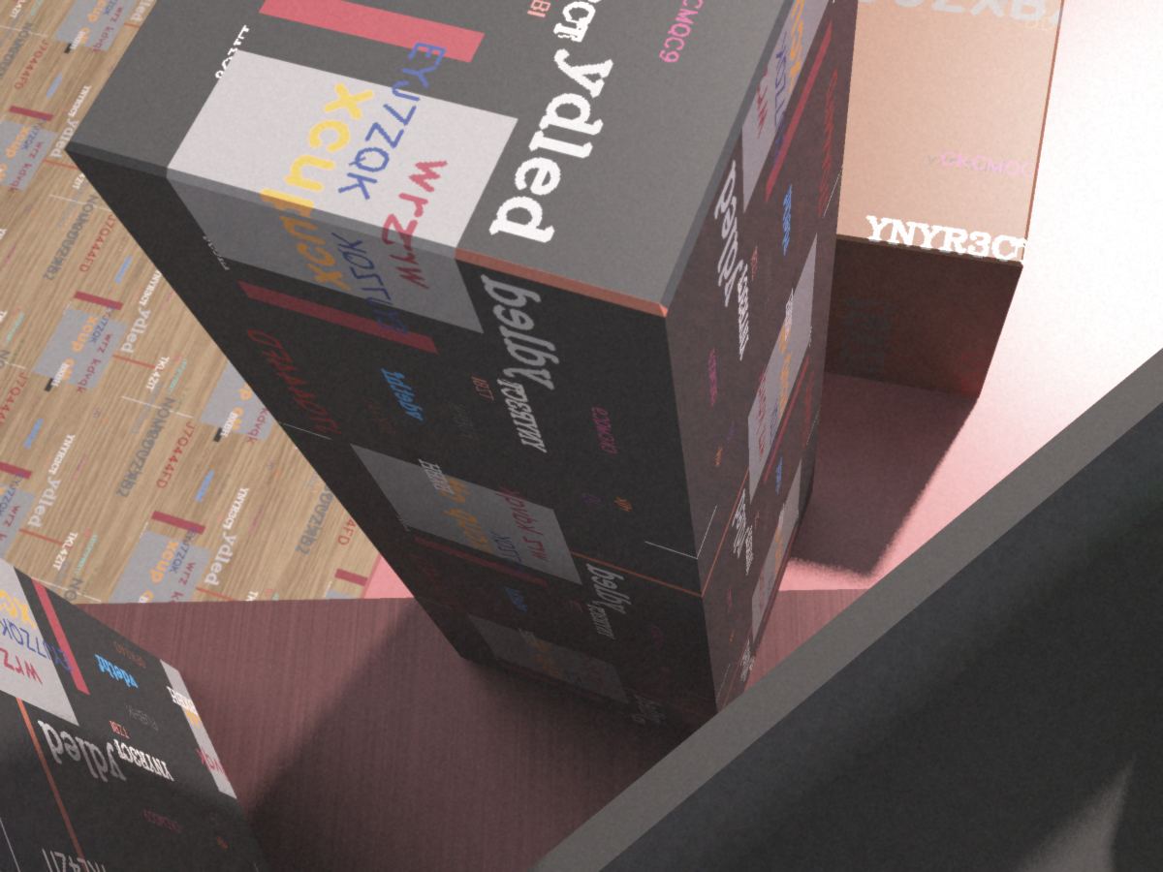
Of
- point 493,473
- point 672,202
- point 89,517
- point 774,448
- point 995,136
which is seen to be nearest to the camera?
point 672,202

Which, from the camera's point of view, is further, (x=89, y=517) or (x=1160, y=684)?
(x=89, y=517)

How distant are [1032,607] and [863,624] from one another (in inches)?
4.90

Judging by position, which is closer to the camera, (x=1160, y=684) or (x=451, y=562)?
(x=451, y=562)

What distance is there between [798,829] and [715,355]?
0.589ft

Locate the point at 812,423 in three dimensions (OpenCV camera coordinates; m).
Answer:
(0.050, -0.003, 0.286)

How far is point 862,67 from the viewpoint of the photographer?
31.0 centimetres

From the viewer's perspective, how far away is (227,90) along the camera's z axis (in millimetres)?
141

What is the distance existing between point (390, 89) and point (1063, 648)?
0.765 ft

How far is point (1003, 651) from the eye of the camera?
12.28 inches

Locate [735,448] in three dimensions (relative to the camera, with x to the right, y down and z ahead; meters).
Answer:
(0.022, 0.002, 0.190)

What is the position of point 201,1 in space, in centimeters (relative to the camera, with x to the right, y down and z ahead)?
(-4.2, -4.8, 14.7)

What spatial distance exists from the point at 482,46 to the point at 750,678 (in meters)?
0.212

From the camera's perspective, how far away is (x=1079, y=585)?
0.316 metres

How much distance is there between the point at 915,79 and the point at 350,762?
0.210m

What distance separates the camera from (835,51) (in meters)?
0.172

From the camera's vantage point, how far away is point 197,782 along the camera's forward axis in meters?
0.298

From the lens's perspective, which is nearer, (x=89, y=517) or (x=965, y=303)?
(x=965, y=303)

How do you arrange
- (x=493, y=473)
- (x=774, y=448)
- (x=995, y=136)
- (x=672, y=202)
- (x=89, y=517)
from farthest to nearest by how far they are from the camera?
(x=89, y=517) → (x=995, y=136) → (x=774, y=448) → (x=493, y=473) → (x=672, y=202)

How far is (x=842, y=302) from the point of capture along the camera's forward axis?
31.6 centimetres

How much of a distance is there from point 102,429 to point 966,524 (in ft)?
4.486

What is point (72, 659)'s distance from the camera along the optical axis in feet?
0.869

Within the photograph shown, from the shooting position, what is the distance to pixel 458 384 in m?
0.160
